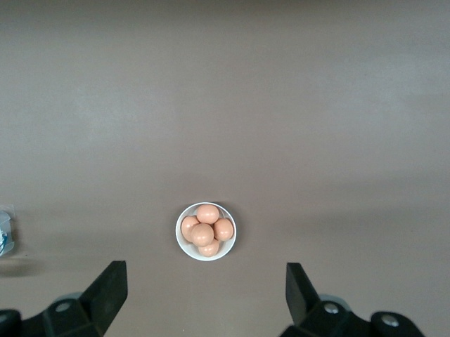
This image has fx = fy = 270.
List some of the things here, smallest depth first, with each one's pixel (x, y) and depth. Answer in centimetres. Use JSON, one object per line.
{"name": "brown egg", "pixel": [202, 234], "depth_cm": 51.1}
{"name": "brown egg", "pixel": [206, 213], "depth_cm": 51.9}
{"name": "brown egg", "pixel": [223, 228], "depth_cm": 52.3}
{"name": "brown egg", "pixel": [211, 250], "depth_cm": 52.6}
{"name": "brown egg", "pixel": [188, 222], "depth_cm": 53.2}
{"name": "clear plastic package", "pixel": [7, 213], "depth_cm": 58.6}

